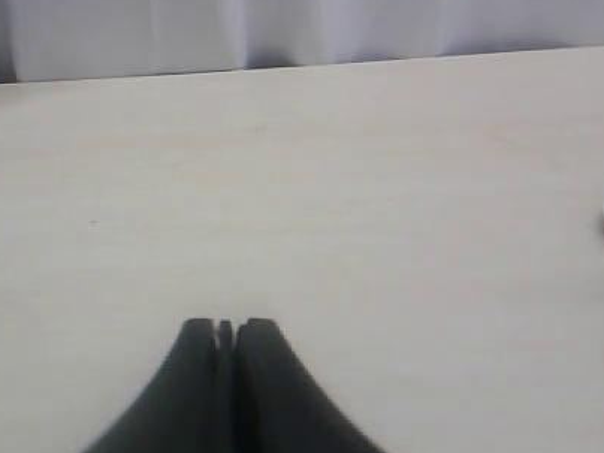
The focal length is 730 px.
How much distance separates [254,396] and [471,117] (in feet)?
1.748

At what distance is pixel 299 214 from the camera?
18.89 inches

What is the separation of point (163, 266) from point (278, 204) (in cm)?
9.6

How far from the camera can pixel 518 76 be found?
65.9cm

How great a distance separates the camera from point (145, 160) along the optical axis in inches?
21.22

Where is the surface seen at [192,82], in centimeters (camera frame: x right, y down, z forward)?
(-9.9, -12.9, 65.4)

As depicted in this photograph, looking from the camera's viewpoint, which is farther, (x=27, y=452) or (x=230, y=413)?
(x=27, y=452)

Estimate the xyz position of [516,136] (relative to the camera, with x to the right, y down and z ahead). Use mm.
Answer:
(159, -67, 567)

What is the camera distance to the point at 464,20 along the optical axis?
2.272 ft

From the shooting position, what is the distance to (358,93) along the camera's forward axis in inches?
24.98

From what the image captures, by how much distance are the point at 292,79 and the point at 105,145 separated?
186mm

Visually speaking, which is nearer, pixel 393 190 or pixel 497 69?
pixel 393 190

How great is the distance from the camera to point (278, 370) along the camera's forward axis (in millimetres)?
98

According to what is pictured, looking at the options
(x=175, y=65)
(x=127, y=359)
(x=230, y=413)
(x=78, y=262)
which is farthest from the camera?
(x=175, y=65)

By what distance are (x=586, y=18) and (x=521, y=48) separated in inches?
2.44

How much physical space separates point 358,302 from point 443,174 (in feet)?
0.503

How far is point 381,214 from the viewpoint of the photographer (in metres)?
0.480

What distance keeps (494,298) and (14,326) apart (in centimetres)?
26.1

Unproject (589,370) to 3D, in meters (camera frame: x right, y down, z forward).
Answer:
(0.137, 0.069, 0.370)

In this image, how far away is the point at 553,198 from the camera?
1.628 feet

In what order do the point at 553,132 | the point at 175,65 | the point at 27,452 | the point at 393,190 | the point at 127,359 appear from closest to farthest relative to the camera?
the point at 27,452, the point at 127,359, the point at 393,190, the point at 553,132, the point at 175,65

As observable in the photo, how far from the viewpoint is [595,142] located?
0.557 m

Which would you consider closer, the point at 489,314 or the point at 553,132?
the point at 489,314
